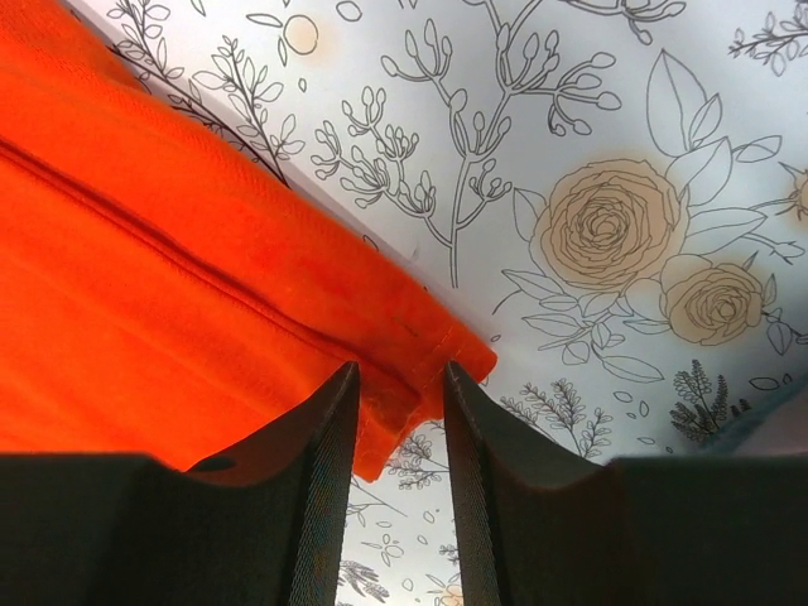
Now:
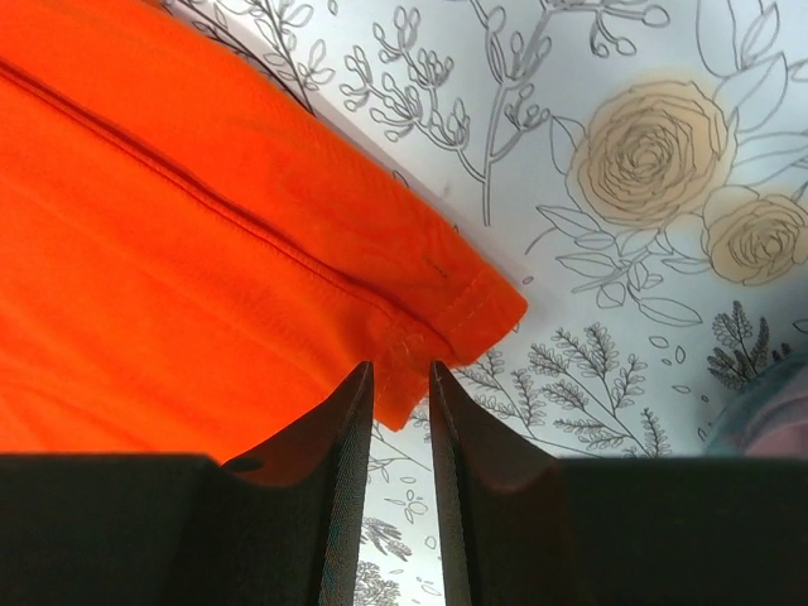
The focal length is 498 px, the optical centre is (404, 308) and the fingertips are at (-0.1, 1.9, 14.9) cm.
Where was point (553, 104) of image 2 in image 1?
[515, 177]
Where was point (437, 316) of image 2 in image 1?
[408, 371]
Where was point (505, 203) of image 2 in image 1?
[472, 267]
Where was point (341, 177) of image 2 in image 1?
[313, 241]
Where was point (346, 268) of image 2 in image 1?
[319, 326]
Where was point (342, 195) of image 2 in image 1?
[315, 258]
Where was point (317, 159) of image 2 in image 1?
[290, 225]
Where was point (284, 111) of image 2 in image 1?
[256, 181]
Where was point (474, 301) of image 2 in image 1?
[444, 357]
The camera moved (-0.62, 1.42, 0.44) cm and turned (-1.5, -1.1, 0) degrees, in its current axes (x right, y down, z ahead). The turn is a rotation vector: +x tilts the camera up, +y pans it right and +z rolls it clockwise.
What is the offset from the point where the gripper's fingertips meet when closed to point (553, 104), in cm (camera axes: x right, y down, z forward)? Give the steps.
Match in image 1: (515, 177)
Lens distortion: small
With the camera's turn undone = (515, 177) rotated by (1.5, 1.1, 0) degrees = (526, 162)
Parallax in y = 162 − 104 = 58 px
Pixels from centre = 162 − 308 = -146 px
Depth = (focal length × move down − pixels from centre × move ahead) / parallax = (498 × 1.42 − (-146) × 0.44) / 58 = (707.16 − (-64.24)) / 58 = 771.4 / 58 = 13.3 cm
Right of the camera = (x − centre x) × depth / focal length = (553 − 404) × 13.3 / 498 = 4.0 cm
Down from the camera = (y − centre y) × depth / focal length = (104 − 308) × 13.3 / 498 = -5.4 cm
Offset = (right, down, depth) − fingertips = (4.0, -5.4, 13.3) − (-0.1, 1.9, 14.9) = (4.1, -7.3, -1.6) cm
Between the fingers? no
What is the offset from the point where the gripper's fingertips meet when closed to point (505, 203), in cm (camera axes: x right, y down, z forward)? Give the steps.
Match in image 1: (472, 267)
Lens distortion: small
With the camera's turn undone = (472, 267) rotated by (1.5, 1.1, 0) degrees = (482, 254)
Parallax in y = 254 − 203 = 51 px
Pixels from centre = 254 − 308 = -54 px
Depth = (focal length × move down − pixels from centre × move ahead) / parallax = (498 × 1.42 − (-54) × 0.44) / 51 = (707.16 − (-23.76)) / 51 = 730.92 / 51 = 14.3 cm
Right of the camera = (x − centre x) × depth / focal length = (505 − 404) × 14.3 / 498 = 2.9 cm
Down from the camera = (y − centre y) × depth / focal length = (203 − 308) × 14.3 / 498 = -3.0 cm
Offset = (right, down, depth) − fingertips = (2.9, -3.0, 14.3) − (-0.1, 1.9, 14.9) = (3.0, -4.9, -0.6) cm
Between the fingers? no
